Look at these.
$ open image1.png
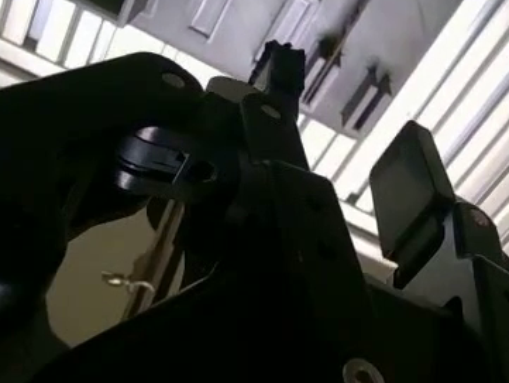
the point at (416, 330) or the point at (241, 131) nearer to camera The point at (416, 330)
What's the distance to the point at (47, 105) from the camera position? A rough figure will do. 9 cm
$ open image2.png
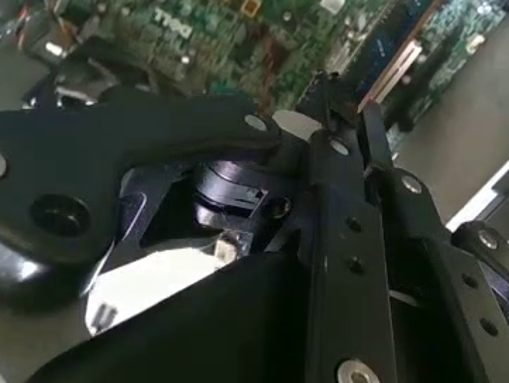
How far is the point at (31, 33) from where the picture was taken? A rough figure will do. 33 cm
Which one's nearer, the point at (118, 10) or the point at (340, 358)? The point at (340, 358)
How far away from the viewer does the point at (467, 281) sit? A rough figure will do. 9 cm
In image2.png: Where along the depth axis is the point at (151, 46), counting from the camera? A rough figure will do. 38 cm
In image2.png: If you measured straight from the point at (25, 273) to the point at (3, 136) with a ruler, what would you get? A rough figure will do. 2 cm
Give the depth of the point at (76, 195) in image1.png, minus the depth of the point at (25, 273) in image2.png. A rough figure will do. 2 cm
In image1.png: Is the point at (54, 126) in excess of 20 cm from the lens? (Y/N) N
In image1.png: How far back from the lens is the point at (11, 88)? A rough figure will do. 9 cm
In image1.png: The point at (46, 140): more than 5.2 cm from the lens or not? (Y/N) Y
